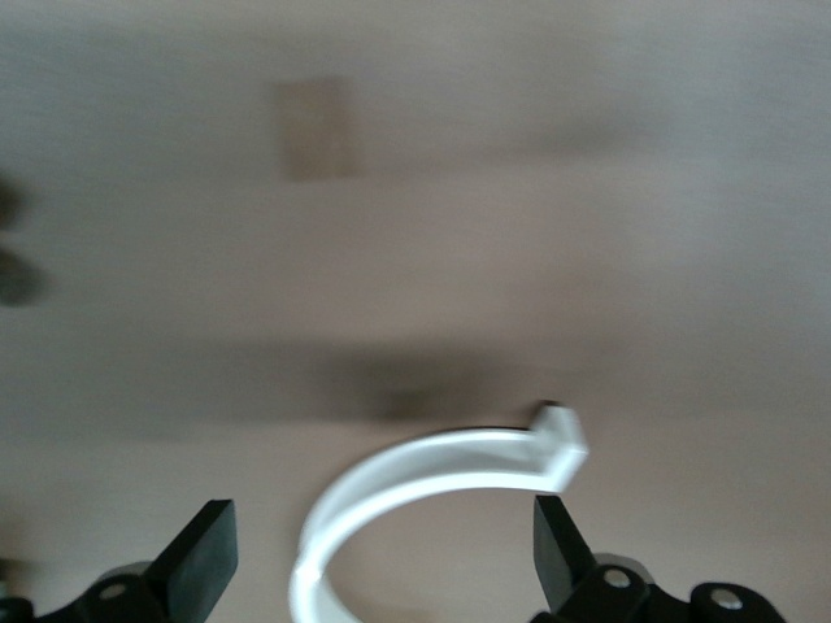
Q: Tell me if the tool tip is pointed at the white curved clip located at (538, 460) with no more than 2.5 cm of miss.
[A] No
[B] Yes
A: A
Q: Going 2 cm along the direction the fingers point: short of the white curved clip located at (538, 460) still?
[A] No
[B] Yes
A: B
